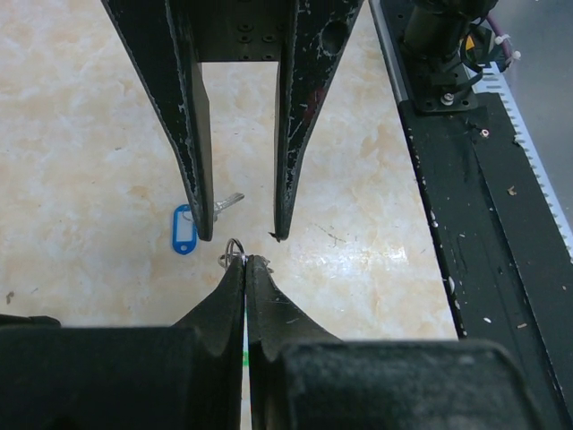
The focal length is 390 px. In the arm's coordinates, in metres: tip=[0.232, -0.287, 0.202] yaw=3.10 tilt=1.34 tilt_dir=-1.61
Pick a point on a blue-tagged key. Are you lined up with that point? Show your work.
Blue-tagged key: pixel (184, 229)
Where the gripper would land if it went straight down: (254, 342)
Error right in the image ≈ -0.064 m
Error up in the image ≈ 0.100 m
Image right, in the arm's axes = (cos(yaw), sin(yaw)) = (cos(3.10), sin(3.10)) = (-0.999, 0.042)
Image up, in the arm's axes = (-sin(yaw), cos(yaw)) = (-0.042, -0.999)
Move = error right × image right + error up × image up = -0.064 × (-0.999, 0.042) + 0.100 × (-0.042, -0.999) = (0.060, -0.103) m
Goal = tip + move = (0.232, -0.287) + (0.060, -0.103) = (0.292, -0.390) m
Length of the move = √(0.060² + (-0.103)²) = 0.119 m
Lined up (within 0.02 m)? 0.119 ≥ 0.02, so no
